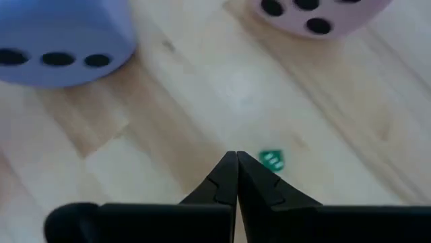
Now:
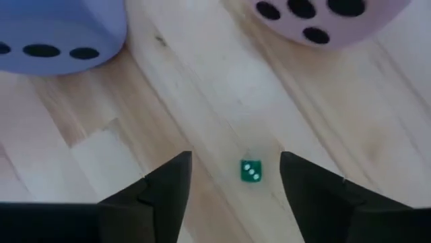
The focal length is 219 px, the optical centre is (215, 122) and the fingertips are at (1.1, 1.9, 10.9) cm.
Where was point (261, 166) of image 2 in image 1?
[283, 154]
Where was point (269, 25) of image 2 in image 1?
[272, 21]
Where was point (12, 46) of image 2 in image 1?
[31, 54]
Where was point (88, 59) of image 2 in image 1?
[100, 66]
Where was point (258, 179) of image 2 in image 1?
[282, 166]
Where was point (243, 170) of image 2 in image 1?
[264, 160]
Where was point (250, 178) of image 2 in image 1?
[273, 167]
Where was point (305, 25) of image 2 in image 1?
[308, 16]
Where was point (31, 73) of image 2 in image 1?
[42, 85]
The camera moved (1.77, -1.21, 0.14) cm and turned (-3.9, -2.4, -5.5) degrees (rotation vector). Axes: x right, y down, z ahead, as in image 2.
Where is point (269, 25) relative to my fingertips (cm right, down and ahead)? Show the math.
In image 1: (272, 21)
Lens distortion: small
Corrected for the turn = (272, 21) rotated by (3.9, 2.4, 5.5) degrees = (295, 8)
Shift in x = 295 - 269 = 26 px
Pixels from centre = 295 - 215 = 80 px
Depth = (focal length · move right - pixels from centre · move ahead) / shift = (219 · 1.77 - 80 · 0.14) / 26 = (387.63 - 11.2) / 26 = 376.43 / 26 = 14.5 cm
Right of the camera = (x - centre x) · depth / focal length = (269 - 215) · 14.5 / 219 = 3.6 cm
Down from the camera = (y - centre y) · depth / focal length = (25 - 122) · 14.5 / 219 = -6.4 cm
Offset = (right, down, depth) - fingertips = (3.6, -6.4, 14.5) - (1.1, 1.9, 10.9) = (2.5, -8.3, 3.6) cm
If I closed now, would that point be between the fingertips? no
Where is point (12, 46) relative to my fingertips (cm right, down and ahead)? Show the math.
In image 1: (31, 54)
Lens distortion: small
Corrected for the turn = (31, 54) rotated by (3.9, 2.4, 5.5) degrees = (50, 23)
Shift in x = 50 - 12 = 38 px
Pixels from centre = 50 - 215 = -165 px
Depth = (focal length · move right - pixels from centre · move ahead) / shift = (219 · 1.77 - (-165) · 0.14) / 38 = (387.63 - (-23.1)) / 38 = 410.73 / 38 = 10.8 cm
Right of the camera = (x - centre x) · depth / focal length = (12 - 215) · 10.8 / 219 = -10.0 cm
Down from the camera = (y - centre y) · depth / focal length = (46 - 122) · 10.8 / 219 = -3.7 cm
Offset = (right, down, depth) - fingertips = (-10.0, -3.7, 10.8) - (1.1, 1.9, 10.9) = (-11.1, -5.6, -0.1) cm
If I closed now, would that point be between the fingertips? no
